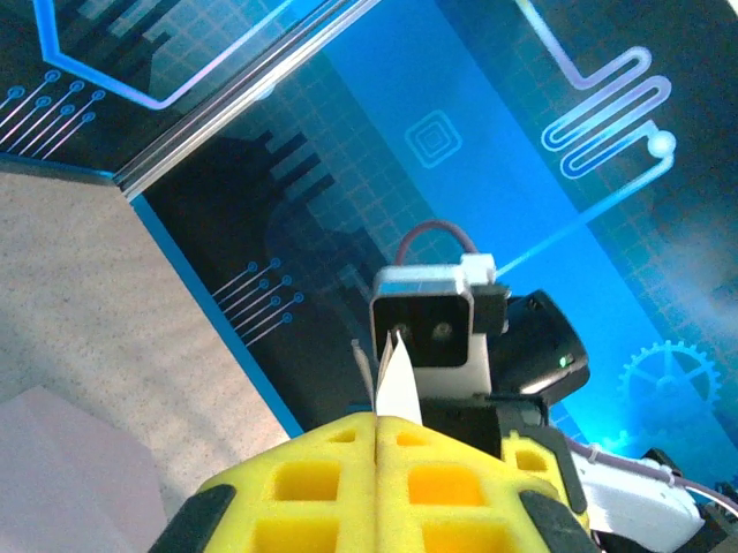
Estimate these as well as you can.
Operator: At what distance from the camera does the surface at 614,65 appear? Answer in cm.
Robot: 69 cm.
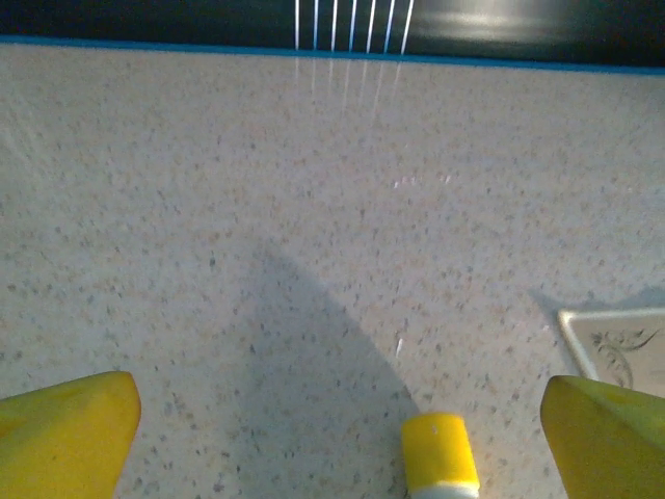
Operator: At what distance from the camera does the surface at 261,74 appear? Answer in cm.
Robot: 36 cm.
